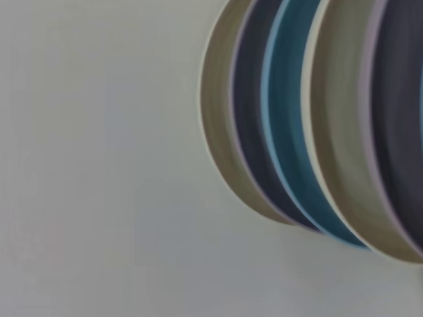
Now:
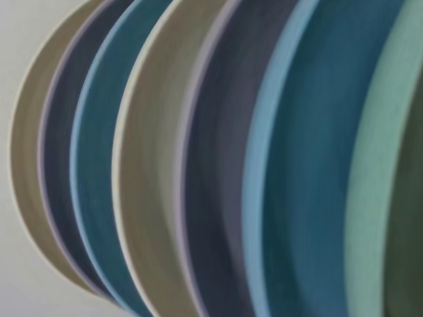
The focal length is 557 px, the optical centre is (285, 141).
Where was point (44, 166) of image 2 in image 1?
[234, 99]
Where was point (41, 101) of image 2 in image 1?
[227, 51]
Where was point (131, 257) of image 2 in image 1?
[317, 157]
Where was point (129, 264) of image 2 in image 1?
[316, 163]
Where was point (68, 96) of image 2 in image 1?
[254, 43]
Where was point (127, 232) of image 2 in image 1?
[315, 137]
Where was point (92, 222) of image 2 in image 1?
[279, 137]
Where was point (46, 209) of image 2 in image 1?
[236, 133]
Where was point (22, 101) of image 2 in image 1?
[210, 53]
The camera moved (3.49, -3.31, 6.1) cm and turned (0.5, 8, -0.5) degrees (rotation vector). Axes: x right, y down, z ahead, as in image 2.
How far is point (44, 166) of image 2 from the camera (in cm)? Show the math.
Same point in image 1: (234, 99)
Lens distortion: small
Without the rotation = (234, 99) rotated by (-0.5, -8, 0.5) degrees = (154, 102)
Disparity in x = 154 - 44 = 110 px
Pixels from centre = 154 - 285 = -131 px
Depth = (focal length · move right - pixels from centre · move ahead) / disparity = (557 · 3.49 - (-131) · 6.1) / 110 = (1943.93 - (-799.1)) / 110 = 2743.03 / 110 = 24.9 cm
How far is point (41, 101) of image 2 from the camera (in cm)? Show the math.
Same point in image 1: (227, 51)
Lens distortion: small
Without the rotation = (227, 51) rotated by (-0.5, -8, 0.5) degrees = (148, 53)
Disparity in x = 148 - 41 = 107 px
Pixels from centre = 148 - 285 = -137 px
Depth = (focal length · move right - pixels from centre · move ahead) / disparity = (557 · 3.49 - (-137) · 6.1) / 107 = (1943.93 - (-835.7)) / 107 = 2779.63 / 107 = 26.0 cm
